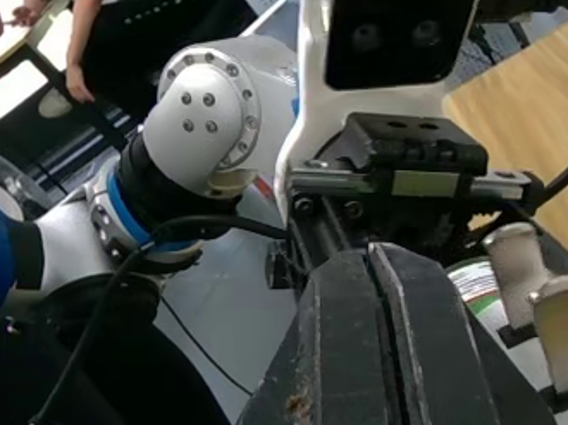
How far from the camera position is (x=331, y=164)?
0.202 meters

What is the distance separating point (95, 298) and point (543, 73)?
19.11 inches

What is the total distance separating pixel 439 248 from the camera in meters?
0.207

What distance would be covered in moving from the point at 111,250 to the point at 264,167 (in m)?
0.107

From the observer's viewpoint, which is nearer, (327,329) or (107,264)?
(327,329)

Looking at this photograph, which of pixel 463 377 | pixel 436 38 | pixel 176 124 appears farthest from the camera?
pixel 176 124

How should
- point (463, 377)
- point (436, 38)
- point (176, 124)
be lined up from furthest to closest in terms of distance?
point (176, 124)
point (436, 38)
point (463, 377)

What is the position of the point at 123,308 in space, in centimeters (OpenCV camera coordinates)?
(-8.7, 5.3, 37.1)

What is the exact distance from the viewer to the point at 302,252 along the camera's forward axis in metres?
0.185

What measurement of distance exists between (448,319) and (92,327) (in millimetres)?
310

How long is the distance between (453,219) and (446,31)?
5.6cm

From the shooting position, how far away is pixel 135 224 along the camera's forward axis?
0.349 m

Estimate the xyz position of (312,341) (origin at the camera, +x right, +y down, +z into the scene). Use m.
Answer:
(0.003, 0.014, 0.072)

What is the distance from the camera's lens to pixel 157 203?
33.9 centimetres

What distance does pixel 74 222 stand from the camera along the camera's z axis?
14.30 inches

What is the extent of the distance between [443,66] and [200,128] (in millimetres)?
137

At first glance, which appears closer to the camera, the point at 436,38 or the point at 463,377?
the point at 463,377

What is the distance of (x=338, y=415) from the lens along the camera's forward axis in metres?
0.063

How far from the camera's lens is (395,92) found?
0.202 metres

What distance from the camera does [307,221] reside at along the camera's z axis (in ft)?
0.624

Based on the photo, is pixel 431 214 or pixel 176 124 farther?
pixel 176 124

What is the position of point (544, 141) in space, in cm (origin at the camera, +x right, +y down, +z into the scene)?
(22.7, -6.1, 57.3)
